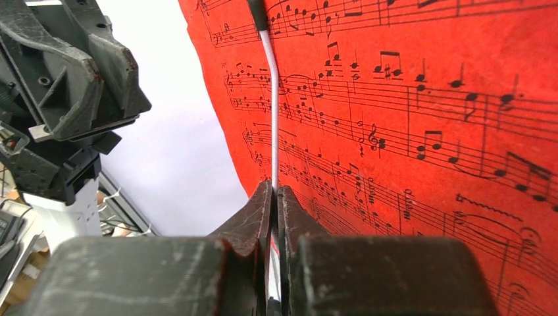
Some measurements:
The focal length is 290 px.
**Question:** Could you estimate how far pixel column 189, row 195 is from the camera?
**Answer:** approx. 73.3 cm

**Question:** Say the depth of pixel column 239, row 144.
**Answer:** approx. 19.0 cm

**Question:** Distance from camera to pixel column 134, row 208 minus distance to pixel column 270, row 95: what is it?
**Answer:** approx. 61.6 cm

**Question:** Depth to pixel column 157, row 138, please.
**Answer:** approx. 64.9 cm

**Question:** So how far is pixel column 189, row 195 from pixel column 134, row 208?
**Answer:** approx. 15.4 cm

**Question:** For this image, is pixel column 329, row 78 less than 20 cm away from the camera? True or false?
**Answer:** true

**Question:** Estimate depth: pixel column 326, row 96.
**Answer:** approx. 9.9 cm

